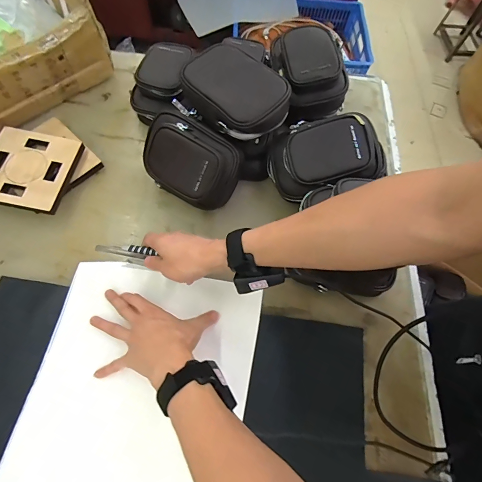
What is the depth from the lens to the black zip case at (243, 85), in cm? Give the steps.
Edges: (189, 62), (282, 124)
Actual size across the view: about 18.9 cm
Size in pixels = sqrt((282 - 189)^2 + (124 - 62)^2) = 112 px
Focal length: about 320 px
Distance = focal length * actual size / size in pixels = 320 * 18.9 / 112 = 54.0 cm
